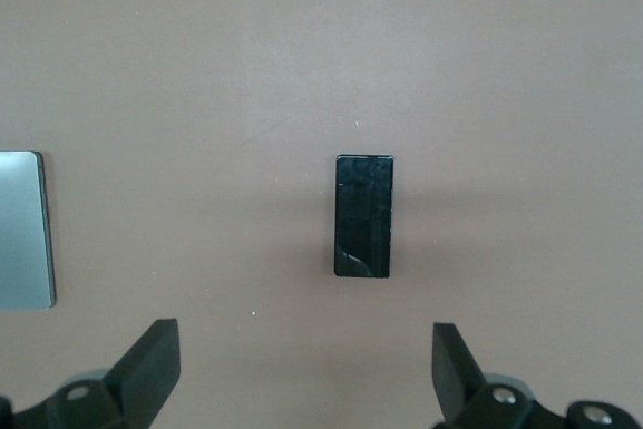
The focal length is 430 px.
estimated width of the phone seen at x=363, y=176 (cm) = 6.9
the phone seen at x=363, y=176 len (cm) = 15.6
